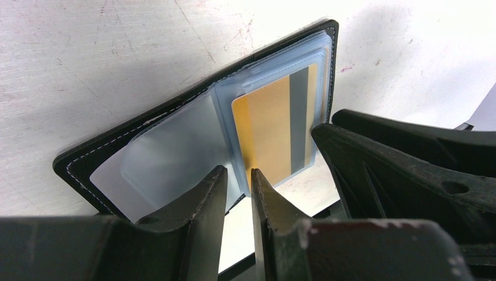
What would the coordinates of the gold credit card be in the camera's reference frame (x right, y down, z forward), in centimeters? [1.6, -1.8, 14.2]
